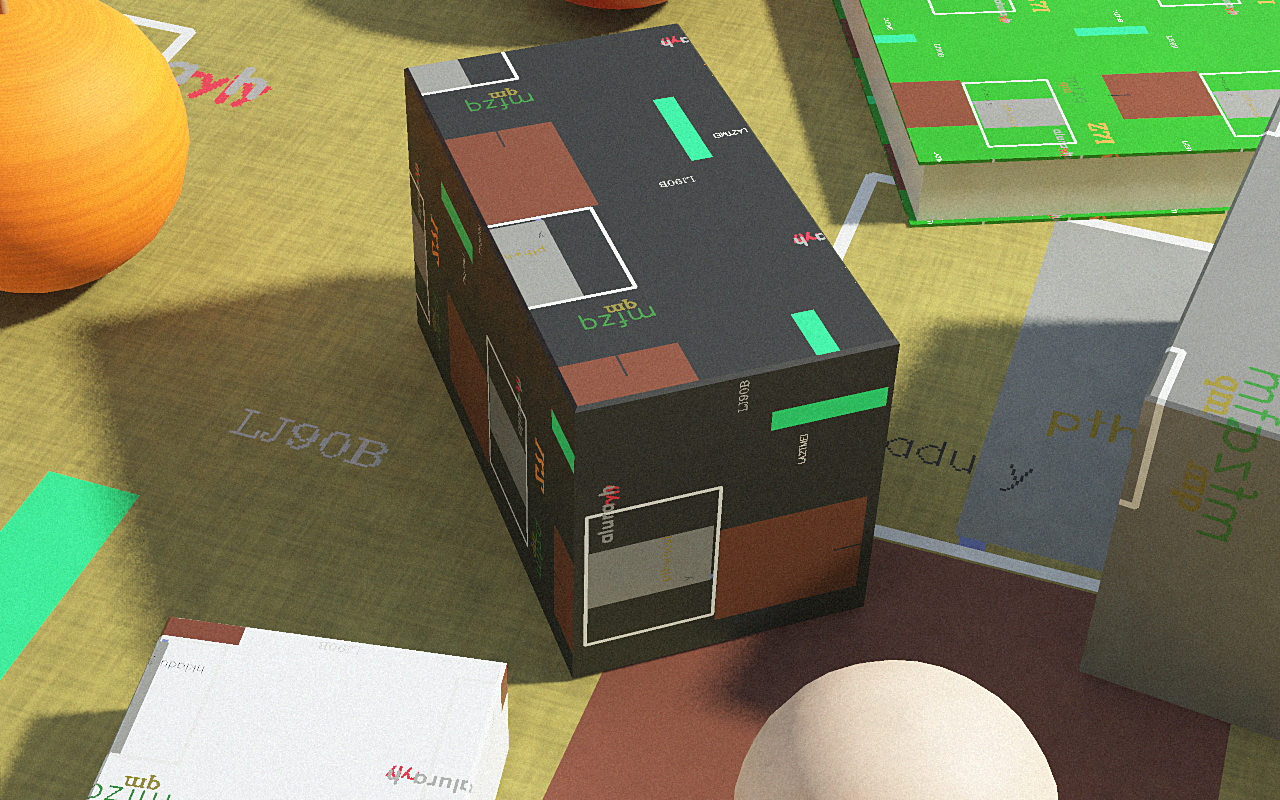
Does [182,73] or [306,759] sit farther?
[182,73]

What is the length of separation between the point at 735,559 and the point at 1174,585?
85 mm

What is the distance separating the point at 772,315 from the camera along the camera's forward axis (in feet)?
1.327

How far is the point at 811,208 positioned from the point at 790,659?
0.518ft

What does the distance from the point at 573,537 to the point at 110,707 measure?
0.100 meters

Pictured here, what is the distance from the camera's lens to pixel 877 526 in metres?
0.466

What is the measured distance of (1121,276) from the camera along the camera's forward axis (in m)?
0.537

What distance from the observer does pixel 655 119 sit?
0.454 m

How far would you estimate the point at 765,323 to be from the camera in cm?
40.2

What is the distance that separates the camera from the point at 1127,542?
0.409m

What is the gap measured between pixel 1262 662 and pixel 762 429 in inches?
4.24

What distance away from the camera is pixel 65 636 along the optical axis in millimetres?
436

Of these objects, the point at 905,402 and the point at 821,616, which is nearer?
the point at 821,616

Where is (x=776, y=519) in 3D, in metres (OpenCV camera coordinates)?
(0.027, 0.024, 0.420)

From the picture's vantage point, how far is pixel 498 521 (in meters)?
0.465

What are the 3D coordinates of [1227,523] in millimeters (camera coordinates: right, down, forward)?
(109, 23, 396)

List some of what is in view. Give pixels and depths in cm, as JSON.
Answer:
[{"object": "box", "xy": [645, 345], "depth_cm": 39.7}]
